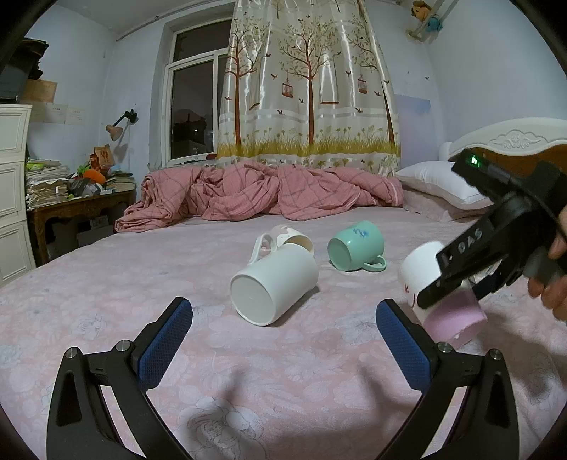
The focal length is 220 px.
How far apart, point to point, are the plain white mug at (x=273, y=287) and the pink quilt at (x=266, y=191)?
(A) 85.0 cm
(B) 161.4 cm
Answer:
(A)
Looking at this photo, is the plain white mug at (x=273, y=287) or the point at (x=125, y=85) farther from where the picture was taken?
(A) the plain white mug at (x=273, y=287)
(B) the point at (x=125, y=85)
Answer:
(B)
how far away is the point at (x=439, y=121) from the camera in this shot
(A) 59.9 cm
(B) 116.2 cm
Answer:
(B)
Which is farther from the spot the photo was taken from, the pink quilt at (x=266, y=191) or the point at (x=367, y=229)?
(A) the pink quilt at (x=266, y=191)
(B) the point at (x=367, y=229)
Answer:
(A)
From the camera's point of view, which is nearer: the point at (x=267, y=380) or the point at (x=306, y=399)?
(A) the point at (x=306, y=399)
(B) the point at (x=267, y=380)
Answer:
(A)
What's the distance from my viewpoint to the point at (x=419, y=335)?
(A) 16.2 cm
(B) 6.9 cm
(C) 10.6 cm
Answer:
(B)
